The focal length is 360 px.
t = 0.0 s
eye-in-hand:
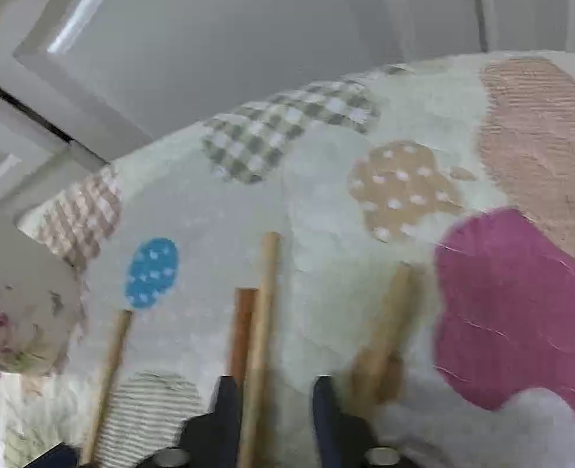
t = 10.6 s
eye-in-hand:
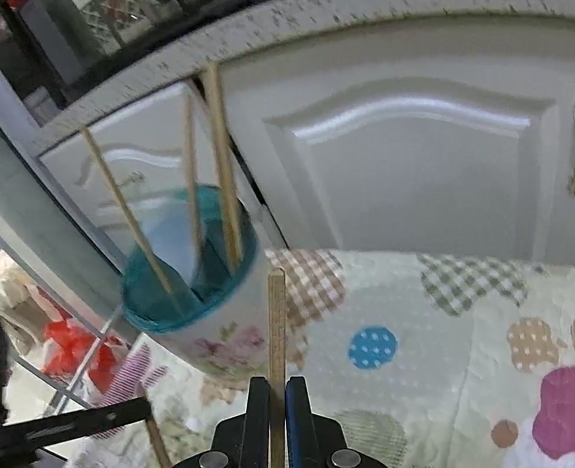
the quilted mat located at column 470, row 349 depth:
9.9 inches.
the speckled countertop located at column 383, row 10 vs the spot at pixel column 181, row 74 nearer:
The speckled countertop located at column 383, row 10.
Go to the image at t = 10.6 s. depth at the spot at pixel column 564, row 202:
12.5 inches.
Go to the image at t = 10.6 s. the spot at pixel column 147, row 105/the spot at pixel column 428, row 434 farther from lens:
The spot at pixel column 147, row 105.
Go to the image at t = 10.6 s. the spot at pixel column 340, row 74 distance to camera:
13.3 inches.
